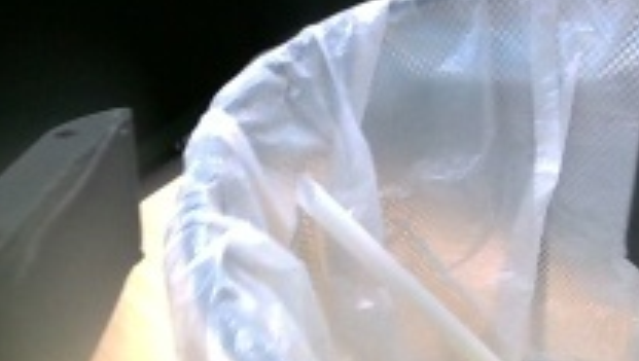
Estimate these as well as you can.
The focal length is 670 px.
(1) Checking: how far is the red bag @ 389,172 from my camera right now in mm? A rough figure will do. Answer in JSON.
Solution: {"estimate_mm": null}
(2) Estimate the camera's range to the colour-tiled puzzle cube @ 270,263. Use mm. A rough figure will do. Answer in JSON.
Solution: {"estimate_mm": null}
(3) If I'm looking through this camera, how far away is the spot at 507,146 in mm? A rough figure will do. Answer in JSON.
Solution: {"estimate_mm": 329}
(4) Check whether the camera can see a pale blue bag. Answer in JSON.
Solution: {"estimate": true}
